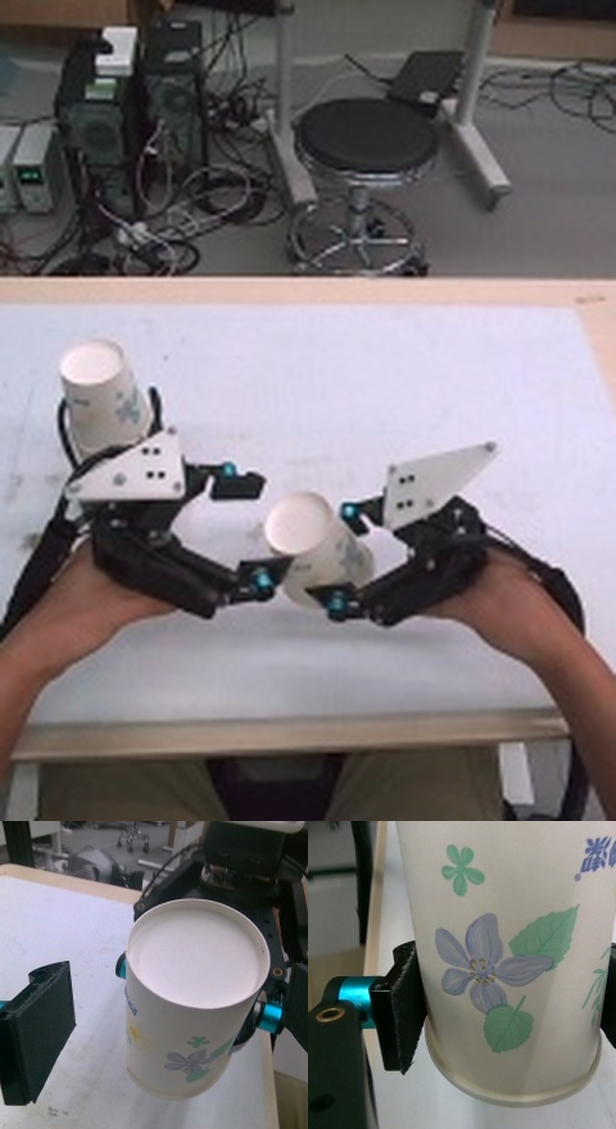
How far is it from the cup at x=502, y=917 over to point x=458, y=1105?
Approximately 14.2 centimetres
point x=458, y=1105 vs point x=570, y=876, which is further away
Point x=458, y=1105
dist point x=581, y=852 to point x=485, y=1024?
Approximately 4.9 centimetres
